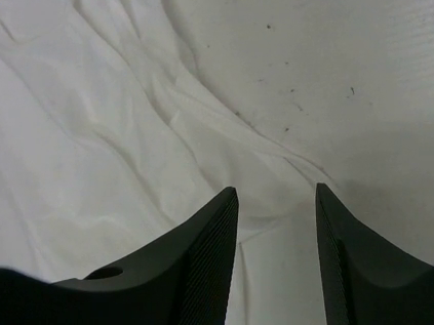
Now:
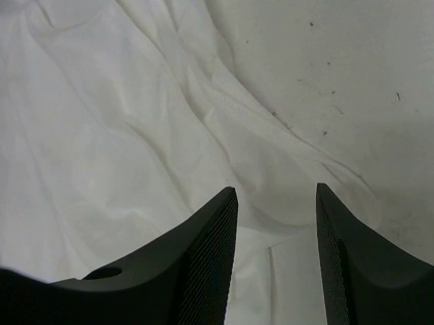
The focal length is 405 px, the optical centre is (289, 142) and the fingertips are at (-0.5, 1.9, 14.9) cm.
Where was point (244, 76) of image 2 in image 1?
[207, 79]
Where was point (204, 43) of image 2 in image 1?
[167, 49]
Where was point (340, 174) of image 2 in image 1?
[303, 167]
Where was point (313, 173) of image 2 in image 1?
[277, 169]
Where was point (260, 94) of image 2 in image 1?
[223, 96]
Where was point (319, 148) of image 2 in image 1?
[282, 144]
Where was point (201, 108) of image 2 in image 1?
[167, 112]
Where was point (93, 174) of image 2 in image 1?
[62, 184]
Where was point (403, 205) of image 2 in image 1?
[363, 193]
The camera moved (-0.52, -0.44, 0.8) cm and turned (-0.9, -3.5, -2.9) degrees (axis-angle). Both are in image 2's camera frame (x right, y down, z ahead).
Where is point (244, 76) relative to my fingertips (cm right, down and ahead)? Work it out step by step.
Match in image 1: (207, 79)
Lens distortion: small
Corrected for the turn = (207, 79) rotated by (0.9, 3.5, 2.9) degrees = (236, 70)
Disparity in x = 236 - 244 = -8 px, too small to triangulate
Estimated depth ~ 19.4 cm
Right of the camera = (x - centre x) * depth / focal length = (244 - 289) * 19.4 / 405 = -2.2 cm
Down from the camera = (y - centre y) * depth / focal length = (76 - 142) * 19.4 / 405 = -3.2 cm
Offset = (right, down, depth) - fingertips = (-2.2, -3.2, 19.4) - (-0.5, 1.9, 14.9) = (-1.7, -5.1, 4.5) cm
Between the fingers? no
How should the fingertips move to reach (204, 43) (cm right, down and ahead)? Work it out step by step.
Match in image 1: (167, 49)
Lens distortion: small
Corrected for the turn = (167, 49) rotated by (0.9, 3.5, 2.9) degrees = (198, 38)
Disparity in x = 198 - 204 = -6 px, too small to triangulate
Estimated depth ~ 20.4 cm
Right of the camera = (x - centre x) * depth / focal length = (204 - 289) * 20.4 / 405 = -4.3 cm
Down from the camera = (y - centre y) * depth / focal length = (43 - 142) * 20.4 / 405 = -5.0 cm
Offset = (right, down, depth) - fingertips = (-4.3, -5.0, 20.4) - (-0.5, 1.9, 14.9) = (-3.8, -6.9, 5.5) cm
Between the fingers? no
